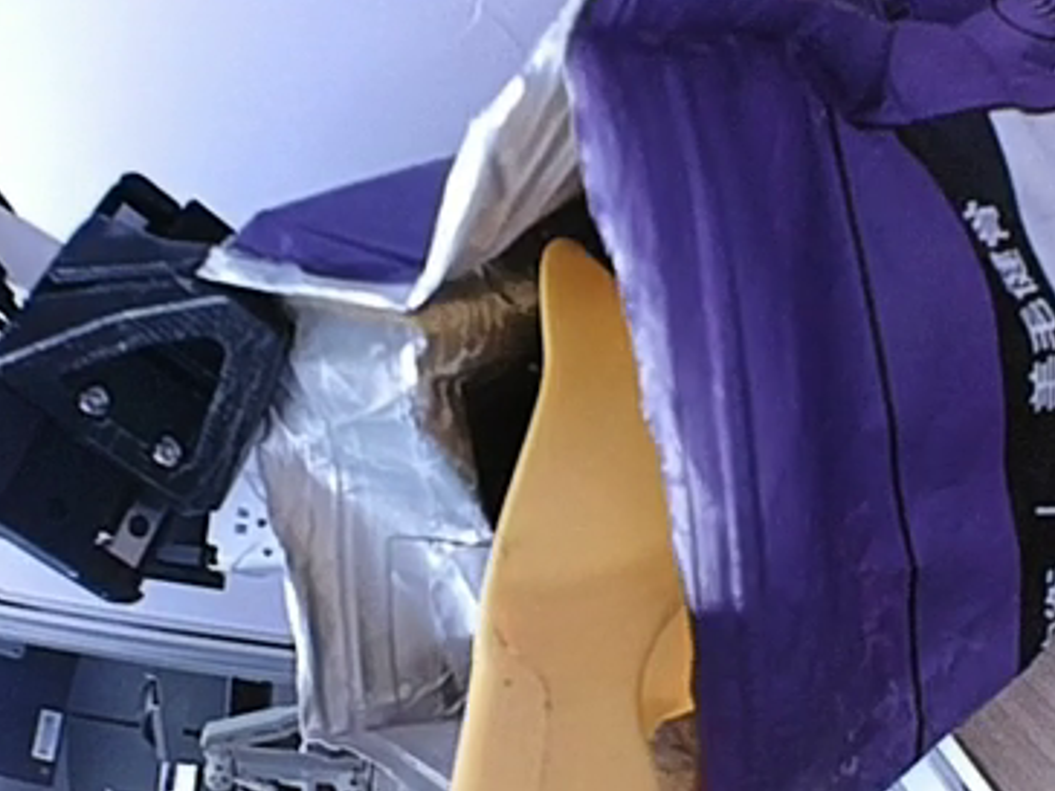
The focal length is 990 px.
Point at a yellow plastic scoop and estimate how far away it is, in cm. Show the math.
Position in the image: (586, 635)
Edge pixels: (473, 665), (688, 698)
Apparent span = sqrt((688 - 473)^2 + (698 - 665)^2) = 218 px
True span ≈ 2.6 cm
Distance from the camera = focal length * true span / apparent span = 990 * 2.6 / 218 = 11.8 cm
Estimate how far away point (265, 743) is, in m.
1.324
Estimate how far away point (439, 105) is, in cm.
65.5
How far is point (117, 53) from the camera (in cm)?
60.7
